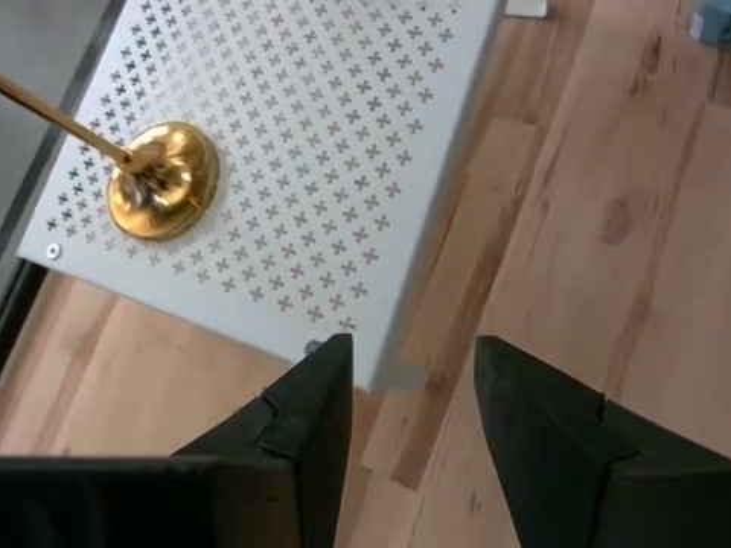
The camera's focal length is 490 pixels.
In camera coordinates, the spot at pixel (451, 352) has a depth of 35 centimetres.
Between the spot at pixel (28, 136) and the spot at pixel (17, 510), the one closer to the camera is the spot at pixel (17, 510).
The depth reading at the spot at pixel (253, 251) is 24 centimetres.
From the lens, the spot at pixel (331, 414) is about 8 centimetres away.
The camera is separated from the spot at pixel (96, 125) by 29 centimetres.
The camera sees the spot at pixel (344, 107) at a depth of 24 centimetres.
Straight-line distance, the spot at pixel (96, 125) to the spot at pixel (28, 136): 191 centimetres.
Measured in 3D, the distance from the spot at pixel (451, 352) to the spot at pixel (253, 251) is 18 centimetres.
